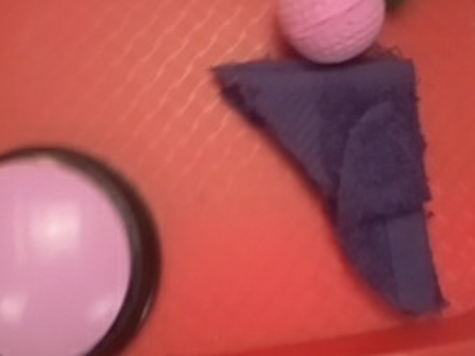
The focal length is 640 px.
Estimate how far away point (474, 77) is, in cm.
27.4
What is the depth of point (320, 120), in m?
0.247
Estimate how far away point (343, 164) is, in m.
0.244
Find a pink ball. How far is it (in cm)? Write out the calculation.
Location: (329, 14)
Edge pixels: (279, 9), (383, 9)
Size in pixels = 383 - 279 = 104 px
Real size ≈ 4.0 cm
Distance = focal length × real size / size in pixels = 640 × 4.0 / 104 = 24.6 cm
